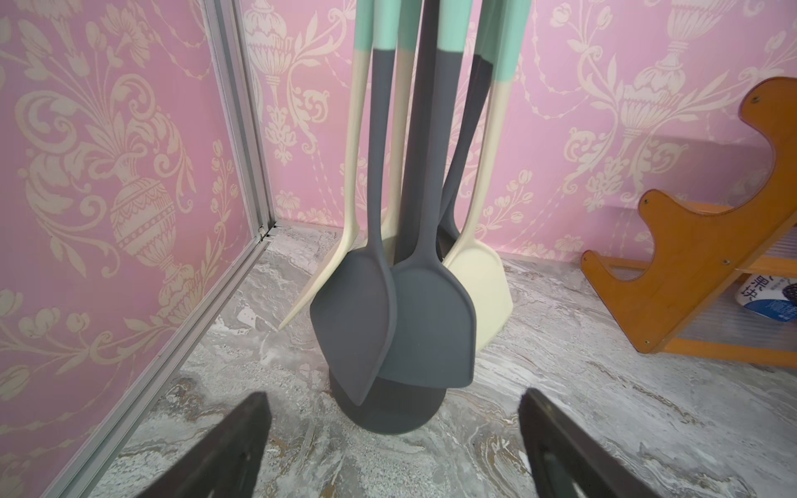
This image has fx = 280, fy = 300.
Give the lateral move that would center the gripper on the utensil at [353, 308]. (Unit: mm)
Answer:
left by 32
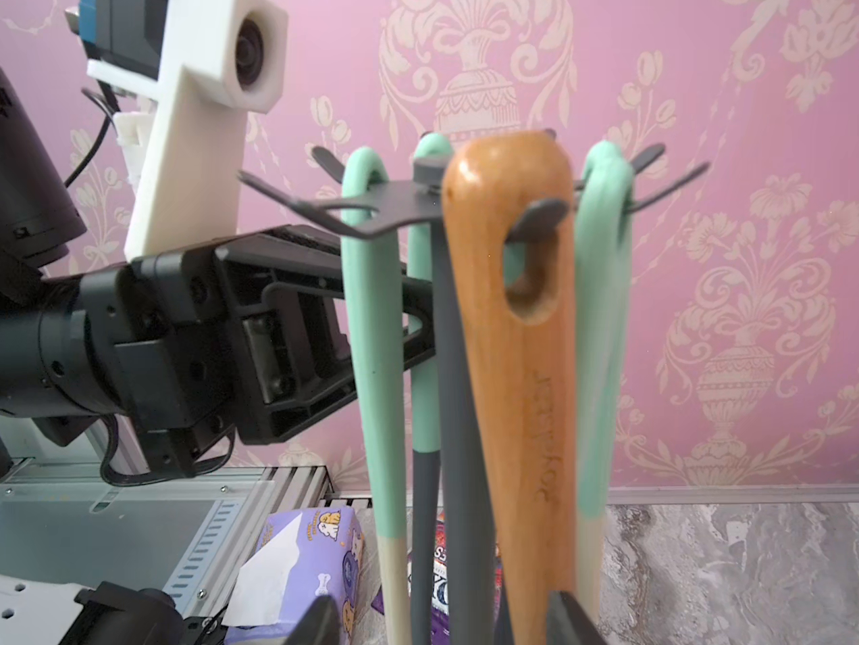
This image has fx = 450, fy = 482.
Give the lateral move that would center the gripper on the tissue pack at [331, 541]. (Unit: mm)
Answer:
left by 111
